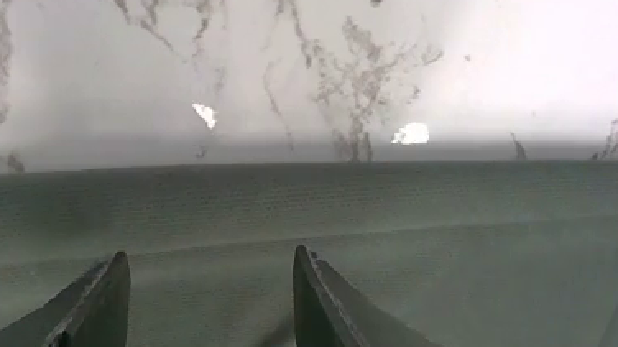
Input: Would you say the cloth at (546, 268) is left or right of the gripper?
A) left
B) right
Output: B
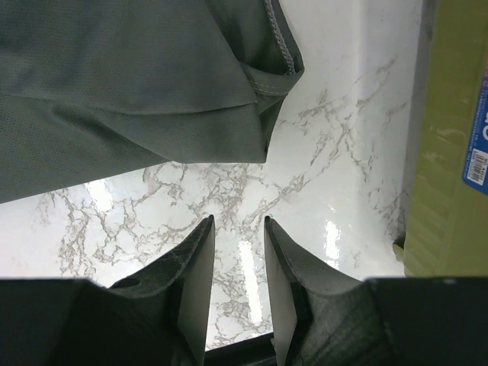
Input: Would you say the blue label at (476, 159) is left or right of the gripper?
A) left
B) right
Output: B
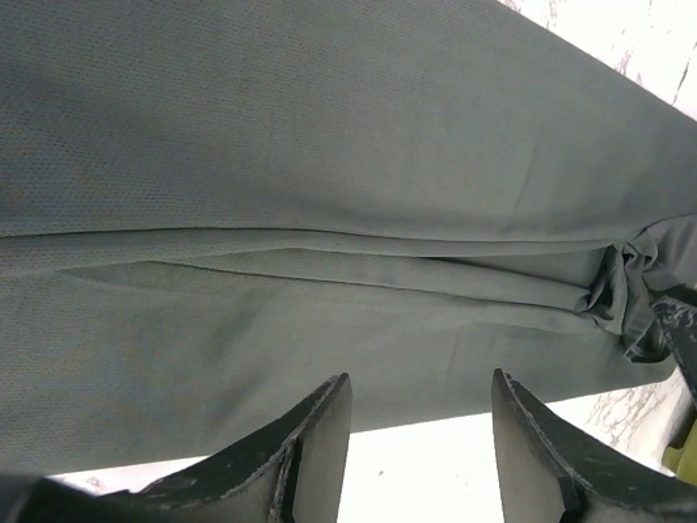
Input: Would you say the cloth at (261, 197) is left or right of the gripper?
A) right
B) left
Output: B
